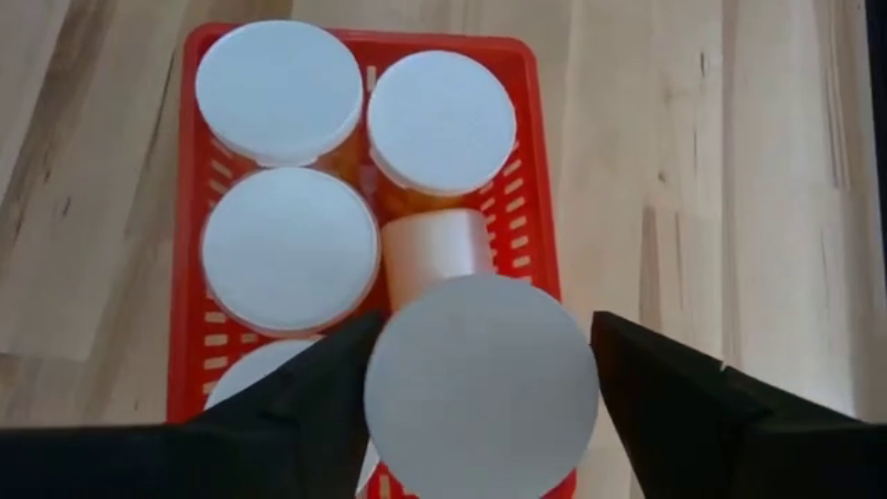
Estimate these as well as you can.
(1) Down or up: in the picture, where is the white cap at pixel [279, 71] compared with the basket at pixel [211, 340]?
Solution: up
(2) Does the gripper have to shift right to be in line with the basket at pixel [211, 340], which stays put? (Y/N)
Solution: N
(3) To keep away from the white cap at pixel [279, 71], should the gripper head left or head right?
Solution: right
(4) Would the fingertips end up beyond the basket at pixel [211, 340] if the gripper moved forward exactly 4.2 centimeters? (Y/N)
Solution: Y
